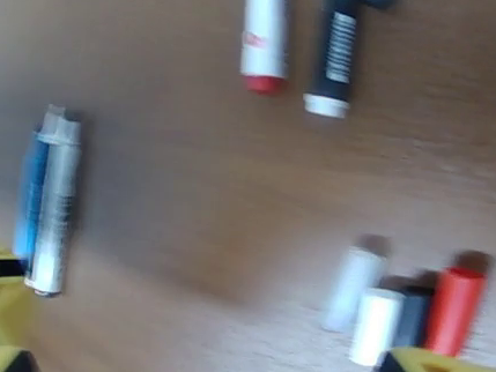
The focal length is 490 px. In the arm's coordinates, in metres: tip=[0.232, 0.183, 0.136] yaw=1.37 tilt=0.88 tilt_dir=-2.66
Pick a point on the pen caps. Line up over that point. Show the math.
Pen caps: at (402, 303)
Spot straight below the gripper: (404, 280)
Error right in the picture: about 0.004 m
Error up in the picture: about -0.007 m
Picture right, in the arm's axes = (cos(yaw), sin(yaw)) = (cos(1.37), sin(1.37)) = (0.199, 0.980)
Picture up, in the arm's axes = (-sin(yaw), cos(yaw)) = (-0.980, 0.199)
Move = error right * picture right + error up * picture up = 0.004 * (0.199, 0.980) + (-0.007) * (-0.980, 0.199) = (0.008, 0.003) m
New position = tip + move = (0.232, 0.183) + (0.008, 0.003) = (0.240, 0.186) m
Length of the move = sqrt(0.008^2 + 0.003^2) = 0.009 m
Already lined up (within 0.02 m)? 0.009 < 0.02, so yes
